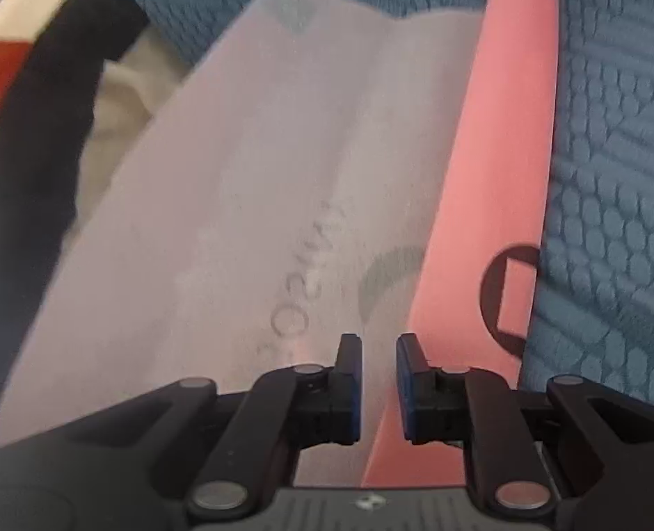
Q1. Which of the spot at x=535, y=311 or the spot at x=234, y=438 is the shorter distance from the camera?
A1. The spot at x=234, y=438.

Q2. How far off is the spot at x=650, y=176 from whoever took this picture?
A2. 16.1 centimetres.

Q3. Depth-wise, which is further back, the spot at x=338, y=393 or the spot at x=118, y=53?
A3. The spot at x=118, y=53.

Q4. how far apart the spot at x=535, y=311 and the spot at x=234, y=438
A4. 12.4 centimetres.

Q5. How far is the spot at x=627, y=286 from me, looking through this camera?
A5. 14.7 centimetres.

